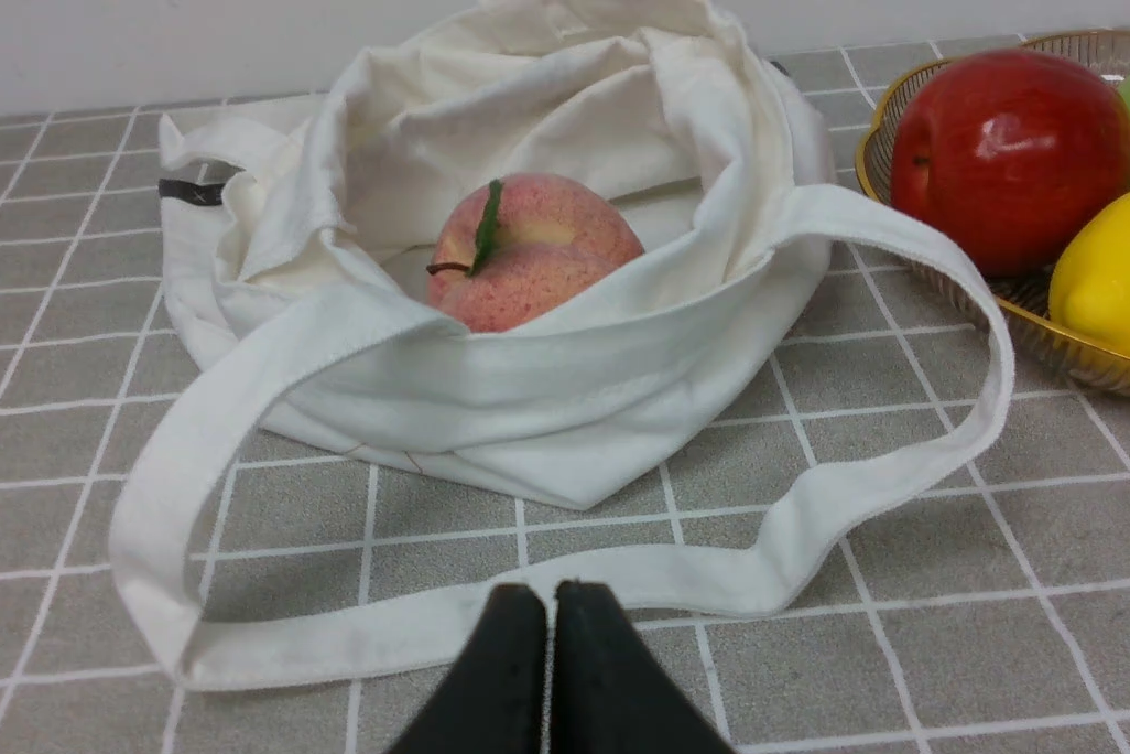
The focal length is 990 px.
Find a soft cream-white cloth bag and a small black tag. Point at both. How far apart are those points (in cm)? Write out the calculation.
Soft cream-white cloth bag: pixel (615, 92), depth ≈ 38.7 cm
Small black tag: pixel (198, 194), depth ≈ 43.9 cm
Offset across the image ≈ 18.1 cm
Depth offset = 43.9 − 38.7 = 5.2 cm
Straight-line distance = √(offset across the image² + depth offset²) = √(18.1² + 5.2²) = 18.8 cm
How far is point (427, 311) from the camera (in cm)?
26.5
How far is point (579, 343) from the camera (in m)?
0.277
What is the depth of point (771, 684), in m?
0.262
